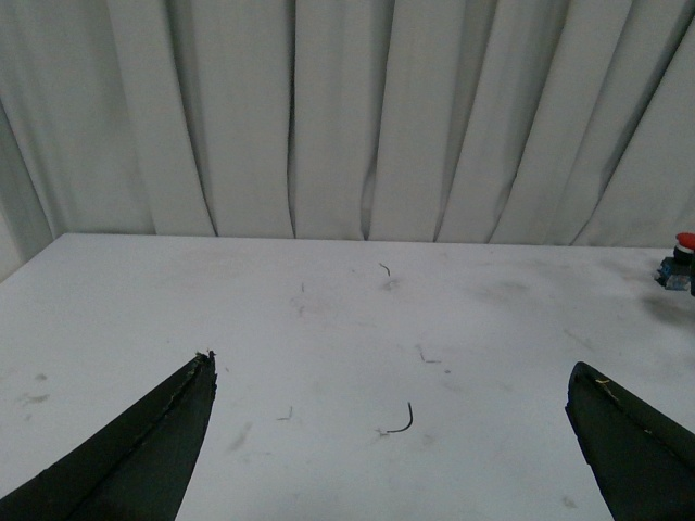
Can you tell how far the point at column 130, row 305 is from the camera? Report lengths in centimetres. Number only. 53.2
Give the 3D distance separating the point at column 366, row 268 and the point at column 130, row 305. Report lengths in centimetres. Number only. 31.3
Distance of the point at column 366, row 268 from the lens? Report lengths in centimetres. Number only. 62.7
Depth estimate for the point at column 476, row 355, please. Report lengths in centimetres. Number only. 48.0
At what distance from the camera does the point at column 490, row 165 appear? Report lengths in centimetres. Number only. 61.2
Depth of the point at column 672, row 290 from the viewer? Report lengths in centimetres. Number only. 61.2
What depth does the camera see the point at column 75, row 136 at? Report lengths in centimetres. Number only. 58.3
